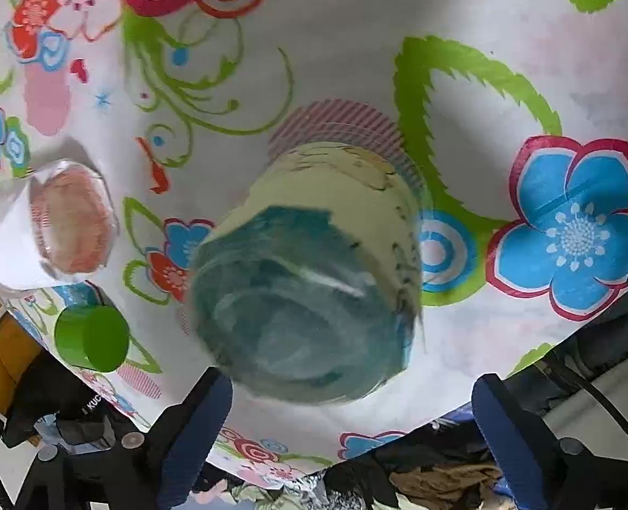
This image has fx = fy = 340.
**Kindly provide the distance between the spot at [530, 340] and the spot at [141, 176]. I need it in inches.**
8.6

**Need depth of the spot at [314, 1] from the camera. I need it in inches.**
3.7

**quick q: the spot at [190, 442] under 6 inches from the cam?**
Yes

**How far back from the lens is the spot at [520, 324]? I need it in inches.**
5.5

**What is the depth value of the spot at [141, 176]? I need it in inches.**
6.0

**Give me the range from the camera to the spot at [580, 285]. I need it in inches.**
4.7

